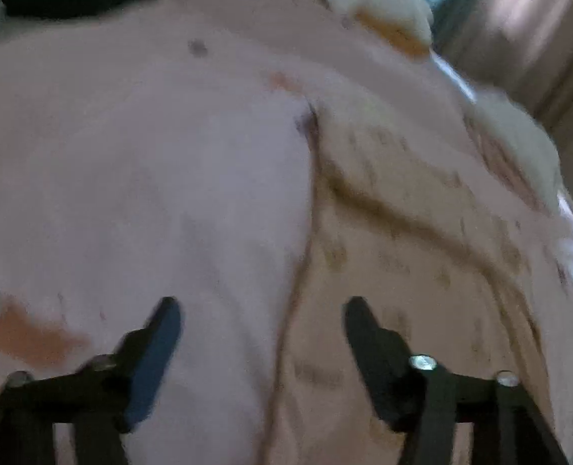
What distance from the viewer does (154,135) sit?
0.201m

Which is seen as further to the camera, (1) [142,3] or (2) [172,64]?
(1) [142,3]

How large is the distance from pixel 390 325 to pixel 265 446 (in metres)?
0.109

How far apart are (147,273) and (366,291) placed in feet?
0.433

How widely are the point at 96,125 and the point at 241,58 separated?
239mm

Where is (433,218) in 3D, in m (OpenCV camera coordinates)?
(0.148, -0.013, 0.289)

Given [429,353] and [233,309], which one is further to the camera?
[429,353]

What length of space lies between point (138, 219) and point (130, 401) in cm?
11.3

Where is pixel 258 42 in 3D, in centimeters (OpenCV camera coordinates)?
(-4.0, -29.8, 42.4)

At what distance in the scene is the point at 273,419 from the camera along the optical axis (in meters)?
0.121

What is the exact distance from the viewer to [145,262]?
14.3 centimetres

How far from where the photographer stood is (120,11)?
1.113ft

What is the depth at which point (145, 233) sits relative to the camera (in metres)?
0.153

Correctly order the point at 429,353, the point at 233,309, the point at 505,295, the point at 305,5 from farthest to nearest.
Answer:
the point at 305,5 > the point at 505,295 > the point at 429,353 > the point at 233,309

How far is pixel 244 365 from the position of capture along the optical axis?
134 mm

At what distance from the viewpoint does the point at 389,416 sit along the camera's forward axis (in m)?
0.071

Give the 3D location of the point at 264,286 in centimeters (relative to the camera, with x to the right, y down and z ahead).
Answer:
(-1.2, 2.9, 16.7)

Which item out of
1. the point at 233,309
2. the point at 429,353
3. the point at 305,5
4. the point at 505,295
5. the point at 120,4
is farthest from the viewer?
the point at 305,5

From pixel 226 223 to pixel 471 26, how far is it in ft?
4.553

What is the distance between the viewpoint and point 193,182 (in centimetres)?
19.1

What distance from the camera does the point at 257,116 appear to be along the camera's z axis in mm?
273

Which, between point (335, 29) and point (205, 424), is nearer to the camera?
point (205, 424)

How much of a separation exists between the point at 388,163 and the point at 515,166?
0.361 metres
